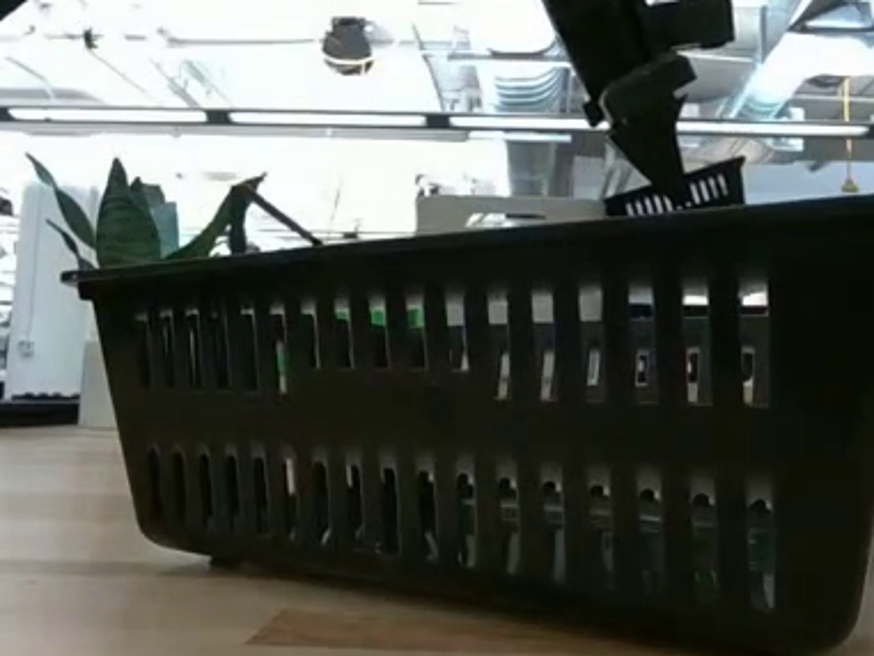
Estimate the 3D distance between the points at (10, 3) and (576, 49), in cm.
33.8
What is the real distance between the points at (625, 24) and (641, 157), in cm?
8.7
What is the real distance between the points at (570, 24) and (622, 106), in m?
0.092
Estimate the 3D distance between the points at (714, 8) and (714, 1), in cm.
0.4
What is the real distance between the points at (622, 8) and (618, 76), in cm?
8.1
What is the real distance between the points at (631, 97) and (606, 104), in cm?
1.5
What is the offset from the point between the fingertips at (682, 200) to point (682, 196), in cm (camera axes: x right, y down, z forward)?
-0.1, -0.2, -0.6
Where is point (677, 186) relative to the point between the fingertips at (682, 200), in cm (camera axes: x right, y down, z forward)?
-0.5, -0.8, -1.0
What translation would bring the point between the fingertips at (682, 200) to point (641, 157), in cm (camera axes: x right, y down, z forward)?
-3.3, -2.6, -2.4
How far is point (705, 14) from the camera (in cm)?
48.5
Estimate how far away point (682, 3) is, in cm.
48.4
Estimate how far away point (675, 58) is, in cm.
42.8
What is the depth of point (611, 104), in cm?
43.5
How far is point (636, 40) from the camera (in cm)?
49.1
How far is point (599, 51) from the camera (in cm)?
49.1
